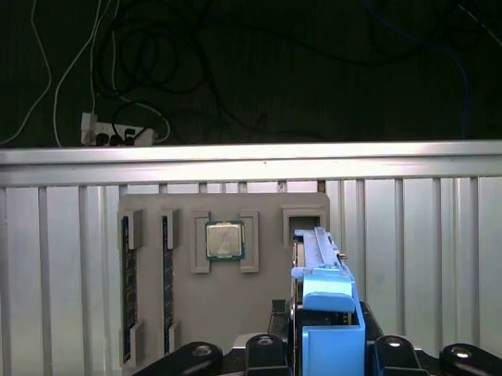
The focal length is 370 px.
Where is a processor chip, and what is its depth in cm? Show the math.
Position in the image: (225, 240)
Opposite edges: (225, 222), (225, 259)
Size in the image = 259 - 222 = 37 px
Actual size: about 3.5 cm
Distance from the camera = focal length * actual size / size in the image = 370 * 3.5 / 37 = 35.0 cm
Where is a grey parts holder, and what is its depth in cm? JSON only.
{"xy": [183, 297], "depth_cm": 35.8}
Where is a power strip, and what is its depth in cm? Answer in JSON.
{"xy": [93, 129], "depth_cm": 117.5}
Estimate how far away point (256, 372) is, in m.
0.093
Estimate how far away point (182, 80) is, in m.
1.200
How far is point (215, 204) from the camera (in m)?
0.359
